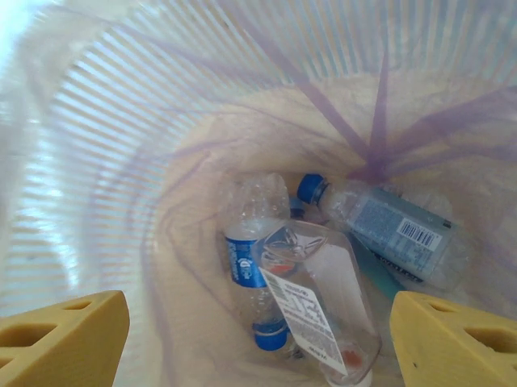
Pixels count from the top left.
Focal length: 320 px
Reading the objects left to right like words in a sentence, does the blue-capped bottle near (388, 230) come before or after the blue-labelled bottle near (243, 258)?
After.
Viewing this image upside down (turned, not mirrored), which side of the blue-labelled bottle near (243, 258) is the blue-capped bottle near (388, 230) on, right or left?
Left.
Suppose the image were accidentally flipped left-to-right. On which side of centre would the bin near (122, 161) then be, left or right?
Right.
